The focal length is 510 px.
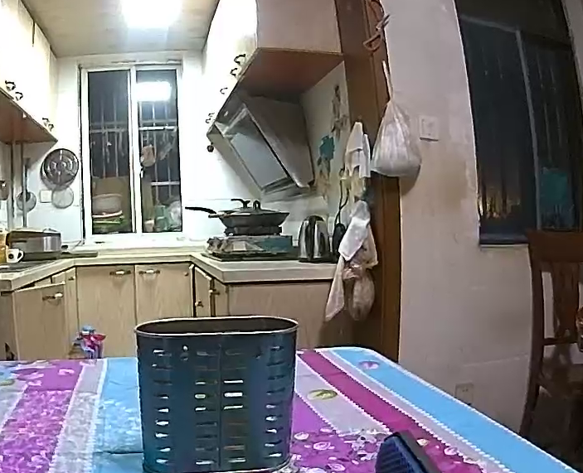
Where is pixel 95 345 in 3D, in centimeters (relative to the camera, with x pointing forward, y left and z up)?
(287.3, 117.0, -66.0)

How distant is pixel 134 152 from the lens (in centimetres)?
371.2

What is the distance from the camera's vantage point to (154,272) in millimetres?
3225

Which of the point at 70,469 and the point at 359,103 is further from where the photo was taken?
the point at 359,103

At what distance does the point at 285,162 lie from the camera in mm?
2568

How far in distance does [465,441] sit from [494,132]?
5.622ft

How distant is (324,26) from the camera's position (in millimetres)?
1993

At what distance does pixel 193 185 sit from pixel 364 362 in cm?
310.7

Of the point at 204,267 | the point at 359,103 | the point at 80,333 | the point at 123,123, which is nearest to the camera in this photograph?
the point at 359,103

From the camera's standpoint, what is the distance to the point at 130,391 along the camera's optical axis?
669mm

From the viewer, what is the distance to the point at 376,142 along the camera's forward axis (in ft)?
5.700

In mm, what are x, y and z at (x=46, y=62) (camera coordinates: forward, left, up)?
(3055, 1591, 1233)

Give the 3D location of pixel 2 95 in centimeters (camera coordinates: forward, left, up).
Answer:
(210.2, 133.9, 71.6)

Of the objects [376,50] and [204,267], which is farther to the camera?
[204,267]

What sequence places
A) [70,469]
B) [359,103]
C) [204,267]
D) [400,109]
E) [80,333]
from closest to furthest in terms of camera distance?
[70,469], [400,109], [359,103], [204,267], [80,333]

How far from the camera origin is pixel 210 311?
2.229 metres

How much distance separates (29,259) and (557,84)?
3126 mm

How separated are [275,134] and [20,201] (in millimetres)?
2030

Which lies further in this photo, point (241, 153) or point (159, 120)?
point (159, 120)

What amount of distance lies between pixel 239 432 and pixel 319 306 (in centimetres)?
154.2

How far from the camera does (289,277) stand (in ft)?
6.371

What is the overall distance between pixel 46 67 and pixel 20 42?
0.670 m

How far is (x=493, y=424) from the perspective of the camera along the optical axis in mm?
561
